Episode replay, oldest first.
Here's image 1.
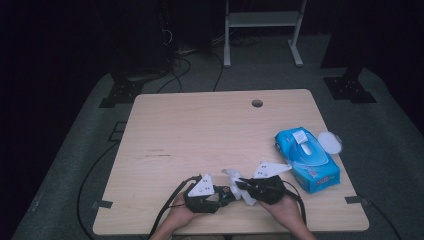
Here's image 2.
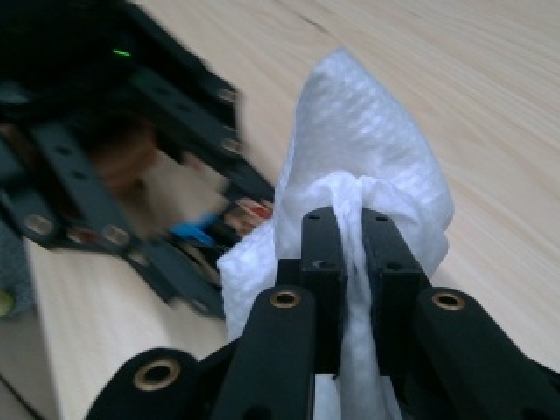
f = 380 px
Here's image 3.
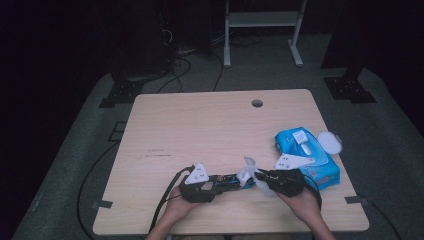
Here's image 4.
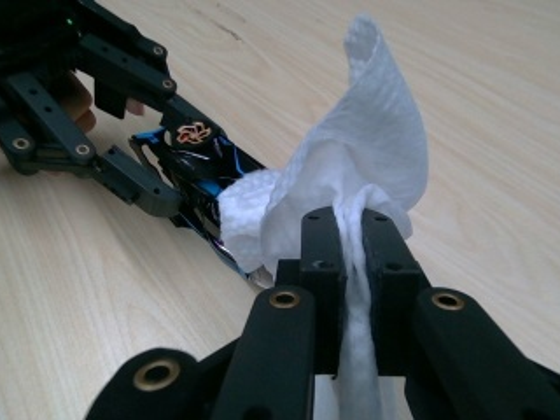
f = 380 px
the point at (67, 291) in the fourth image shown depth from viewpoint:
213 millimetres
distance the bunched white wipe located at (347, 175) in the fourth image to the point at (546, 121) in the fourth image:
237 millimetres
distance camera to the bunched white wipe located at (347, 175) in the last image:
108 millimetres
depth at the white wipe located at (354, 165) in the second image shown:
110 millimetres
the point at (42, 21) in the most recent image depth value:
190 millimetres
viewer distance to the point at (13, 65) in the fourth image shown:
178 millimetres
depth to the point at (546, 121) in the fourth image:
261 millimetres
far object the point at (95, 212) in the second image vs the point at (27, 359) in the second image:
the point at (27, 359) in the second image
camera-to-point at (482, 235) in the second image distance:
187 millimetres
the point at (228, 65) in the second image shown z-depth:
315 millimetres
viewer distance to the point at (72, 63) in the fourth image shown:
200 millimetres
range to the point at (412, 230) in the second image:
98 millimetres
